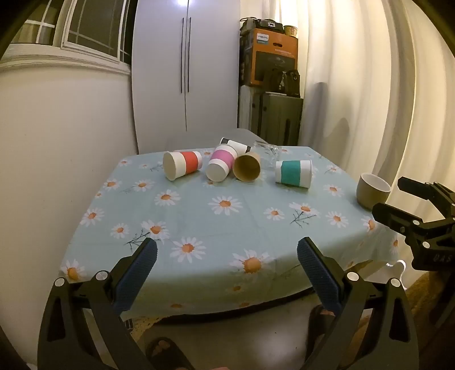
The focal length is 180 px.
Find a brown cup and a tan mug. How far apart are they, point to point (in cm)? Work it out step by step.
Brown cup: at (246, 170), depth ≈ 44.9 cm
Tan mug: at (372, 190), depth ≈ 31.5 cm
Difference in the image plane ≈ 30.2 cm
Depth difference = 44.9 − 31.5 = 13.4 cm
Distance = √(difference in the image plane² + depth difference²) = √(30.2² + 13.4²) = 33.0 cm
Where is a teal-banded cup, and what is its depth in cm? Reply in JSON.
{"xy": [293, 173], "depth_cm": 40.2}
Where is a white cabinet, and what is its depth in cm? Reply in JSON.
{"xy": [185, 71], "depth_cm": 127.3}
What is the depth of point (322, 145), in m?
1.060
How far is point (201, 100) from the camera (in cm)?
145.7
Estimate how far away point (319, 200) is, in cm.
38.2
